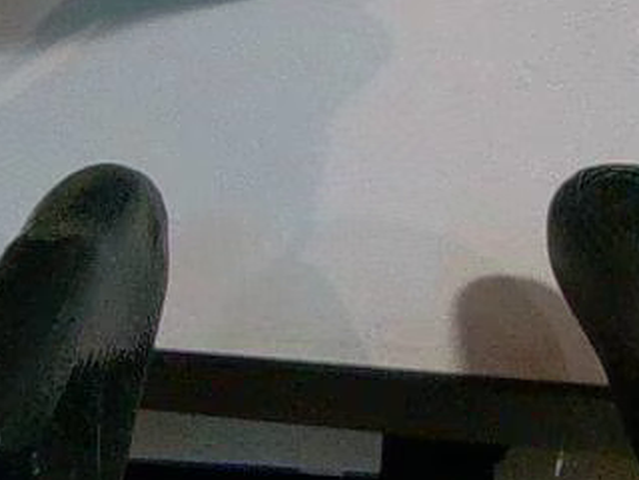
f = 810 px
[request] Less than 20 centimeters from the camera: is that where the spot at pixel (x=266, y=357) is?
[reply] Yes.
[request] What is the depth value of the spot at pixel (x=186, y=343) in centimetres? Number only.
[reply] 12.0
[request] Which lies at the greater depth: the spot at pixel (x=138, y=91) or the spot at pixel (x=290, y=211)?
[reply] spot at pixel (x=138, y=91)
